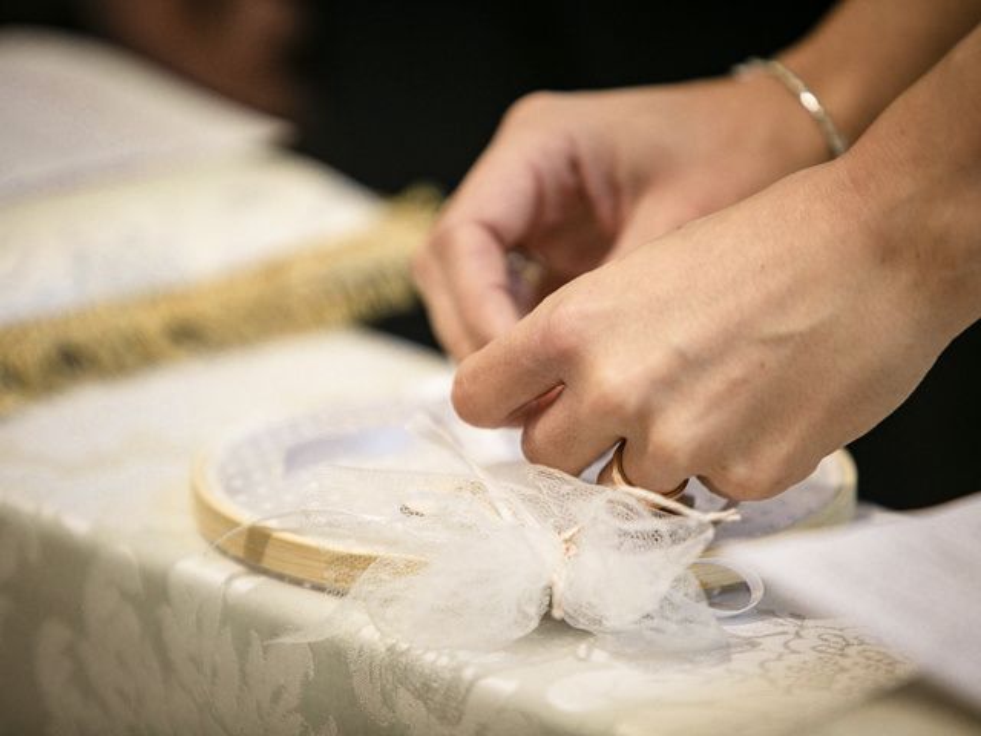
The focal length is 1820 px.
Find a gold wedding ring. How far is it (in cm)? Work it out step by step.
Pixel: (624, 480)
Endpoints: (604, 465), (682, 492)
Size in pixels = sqrt((682 - 604)**2 + (492 - 465)**2) = 83 px
True size ~ 2.1 cm
Depth = focal length * true size / size in pixels = 1820 * 2.1 / 83 = 46.0 cm
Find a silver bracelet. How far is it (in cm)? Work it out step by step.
Pixel: (800, 95)
Endpoints: (753, 57), (846, 144)
Size in pixels = sqrt((846 - 753)**2 + (144 - 57)**2) = 127 px
True size ~ 4.1 cm
Depth = focal length * true size / size in pixels = 1820 * 4.1 / 127 = 58.8 cm
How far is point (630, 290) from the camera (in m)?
0.440
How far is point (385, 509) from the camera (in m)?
0.467
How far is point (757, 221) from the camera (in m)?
0.439
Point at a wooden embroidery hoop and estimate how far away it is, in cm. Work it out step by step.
Pixel: (353, 560)
Endpoints: (206, 537), (854, 505)
Size in pixels = sqrt((854 - 206)**2 + (537 - 505)**2) = 649 px
True size ~ 17.1 cm
Depth = focal length * true size / size in pixels = 1820 * 17.1 / 649 = 48.0 cm
